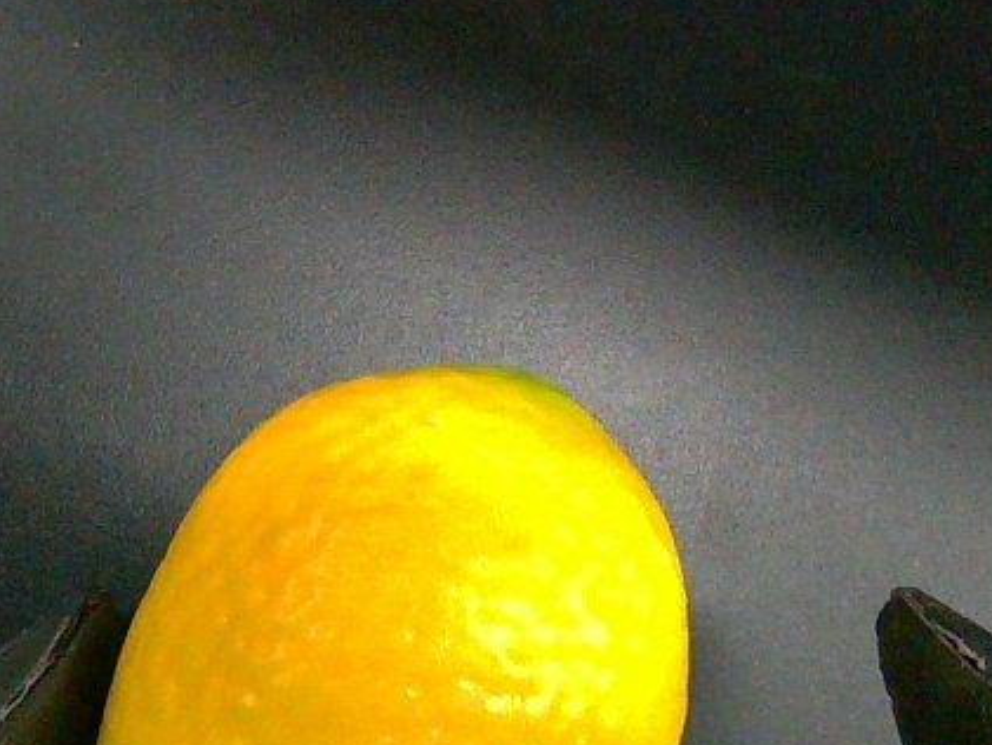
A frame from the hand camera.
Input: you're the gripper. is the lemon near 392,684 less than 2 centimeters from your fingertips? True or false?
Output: False
